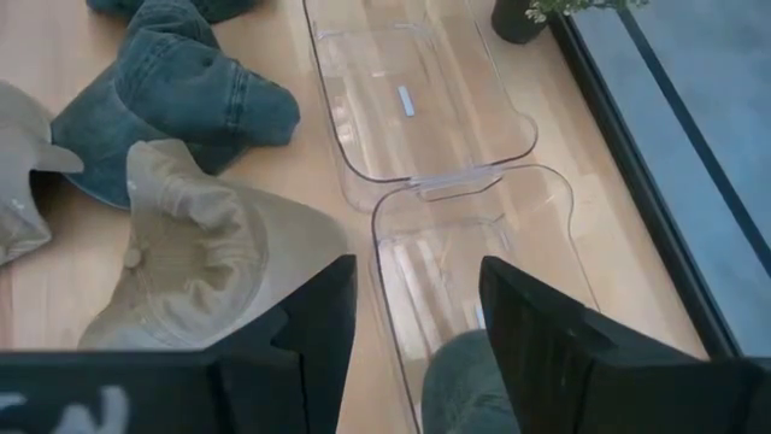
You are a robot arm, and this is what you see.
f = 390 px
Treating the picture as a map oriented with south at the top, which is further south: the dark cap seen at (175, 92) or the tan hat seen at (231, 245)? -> the dark cap
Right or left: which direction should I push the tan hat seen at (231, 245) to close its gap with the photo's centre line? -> right
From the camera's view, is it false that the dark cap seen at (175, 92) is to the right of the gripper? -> yes
